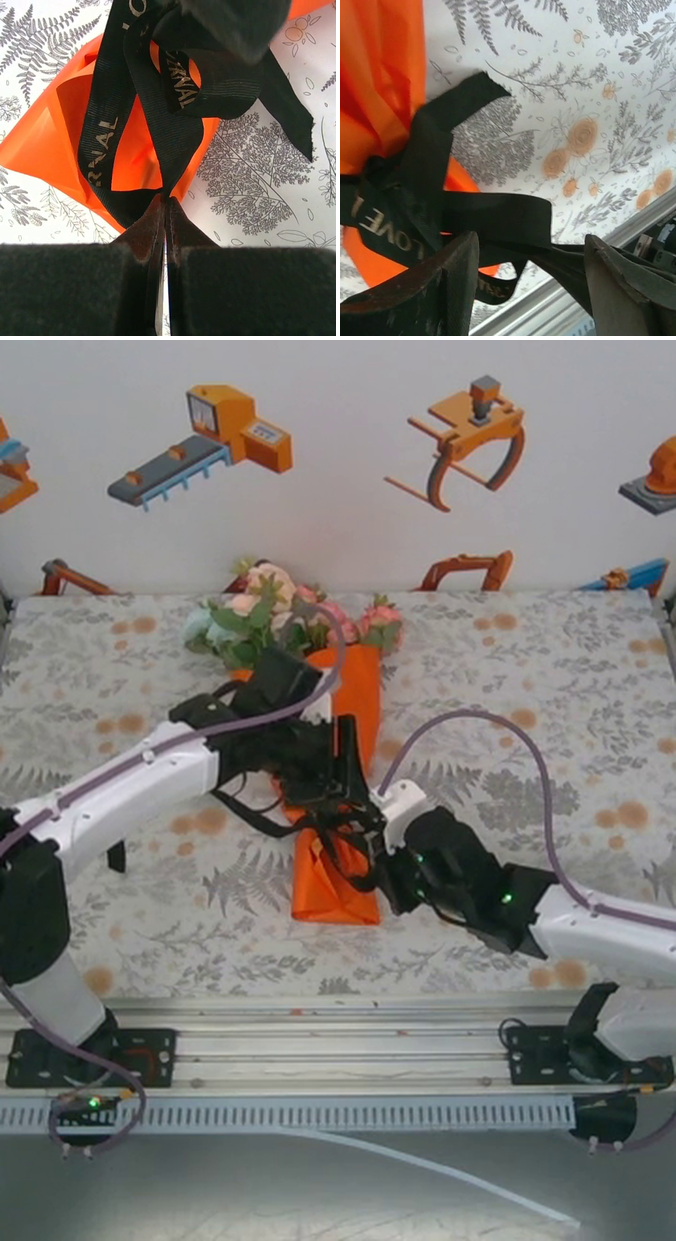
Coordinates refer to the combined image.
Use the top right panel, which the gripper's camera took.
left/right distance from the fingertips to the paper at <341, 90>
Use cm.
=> left: 9.0 cm
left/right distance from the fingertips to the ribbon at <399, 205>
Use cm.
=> left: 6.8 cm
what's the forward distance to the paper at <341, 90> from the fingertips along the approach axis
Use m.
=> 0.053 m
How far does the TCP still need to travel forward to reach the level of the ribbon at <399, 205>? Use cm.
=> 2.2 cm
